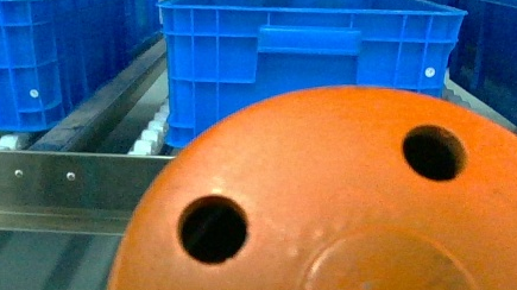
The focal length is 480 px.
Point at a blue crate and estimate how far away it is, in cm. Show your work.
Location: (246, 42)
Opposite edges: (169, 69), (460, 11)
Apparent size = √((460 - 169)² + (69 - 11)²) = 297 px
Actual size ≈ 30.7 cm
Distance from the camera = focal length · actual size / apparent size = 480 · 30.7 / 297 = 49.6 cm
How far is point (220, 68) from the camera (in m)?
0.511
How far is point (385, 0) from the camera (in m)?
0.784
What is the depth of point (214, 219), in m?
0.078
